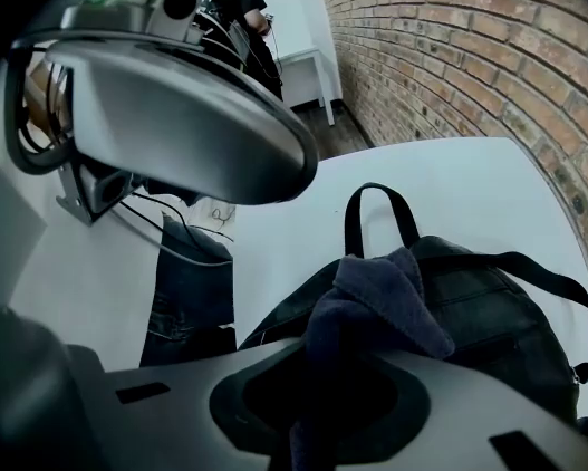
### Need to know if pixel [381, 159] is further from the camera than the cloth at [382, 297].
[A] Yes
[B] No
A

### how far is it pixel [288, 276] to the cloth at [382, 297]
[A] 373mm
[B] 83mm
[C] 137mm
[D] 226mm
C

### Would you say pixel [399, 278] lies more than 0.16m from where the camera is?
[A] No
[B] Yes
A

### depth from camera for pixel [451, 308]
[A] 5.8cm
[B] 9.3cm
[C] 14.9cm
B

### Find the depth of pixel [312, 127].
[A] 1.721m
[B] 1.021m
A

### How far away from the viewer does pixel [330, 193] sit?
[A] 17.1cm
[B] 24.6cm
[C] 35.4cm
B

